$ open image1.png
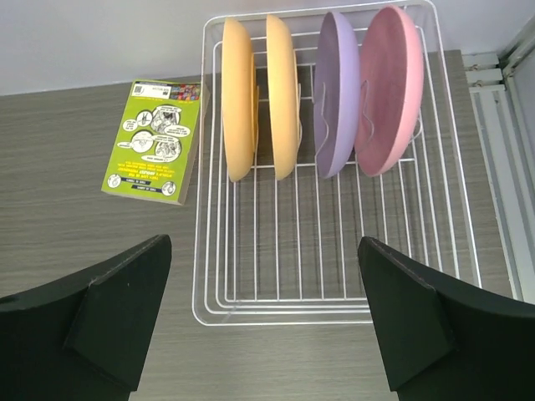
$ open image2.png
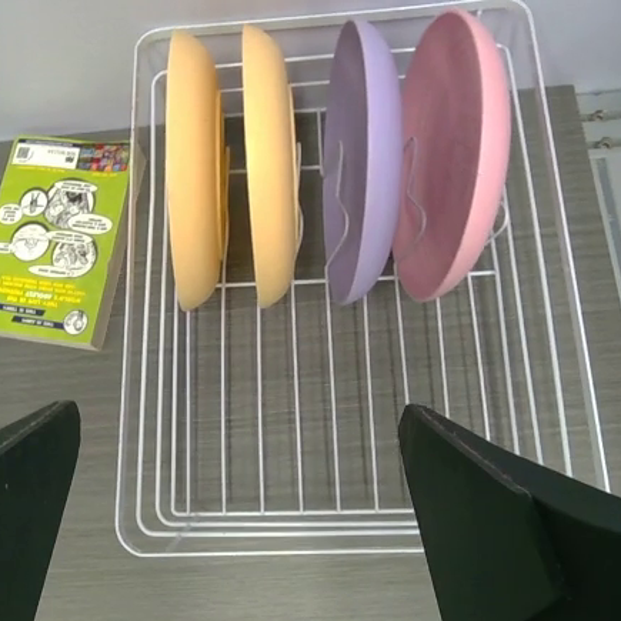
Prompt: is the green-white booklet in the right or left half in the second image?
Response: left

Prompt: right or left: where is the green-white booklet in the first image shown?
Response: left

